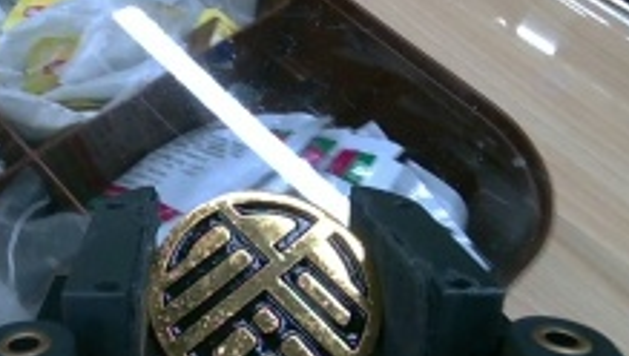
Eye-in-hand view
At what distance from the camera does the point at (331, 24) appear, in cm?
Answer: approximately 24.8 centimetres
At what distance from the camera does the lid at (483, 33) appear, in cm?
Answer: approximately 34.6 centimetres
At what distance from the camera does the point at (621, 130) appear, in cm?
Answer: approximately 32.6 centimetres
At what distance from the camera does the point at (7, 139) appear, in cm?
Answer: approximately 18.8 centimetres
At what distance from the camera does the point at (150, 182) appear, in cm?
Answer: approximately 20.9 centimetres
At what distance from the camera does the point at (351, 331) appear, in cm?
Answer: approximately 8.4 centimetres
